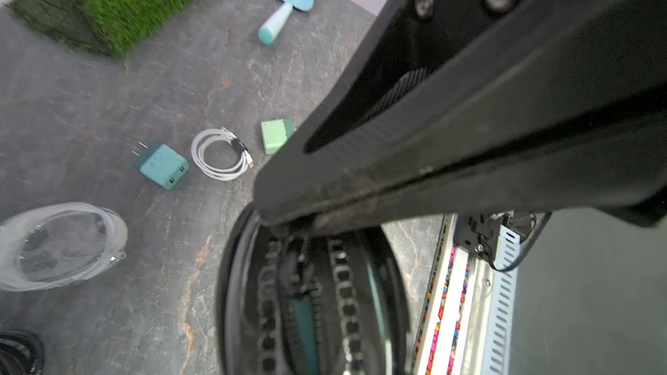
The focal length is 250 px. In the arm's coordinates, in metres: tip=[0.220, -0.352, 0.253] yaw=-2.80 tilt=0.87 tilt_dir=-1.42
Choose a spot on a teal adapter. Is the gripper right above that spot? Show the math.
Teal adapter: pixel (160, 163)
Spot straight below the gripper: (279, 302)
Error right in the picture: about -0.154 m
Error up in the picture: about 0.149 m
Picture right, in the arm's axes = (cos(yaw), sin(yaw)) = (cos(-2.80), sin(-2.80)) = (-0.942, -0.335)
Picture up, in the arm's axes = (-sin(yaw), cos(yaw)) = (0.335, -0.942)
Move = error right * picture right + error up * picture up = -0.154 * (-0.942, -0.335) + 0.149 * (0.335, -0.942) = (0.195, -0.089) m
Goal = tip + move = (0.220, -0.352) + (0.195, -0.089) = (0.415, -0.441) m
Length of the move = sqrt(0.195^2 + (-0.089)^2) = 0.214 m
Lined up (within 0.02 m)? 0.214 >= 0.02, so no
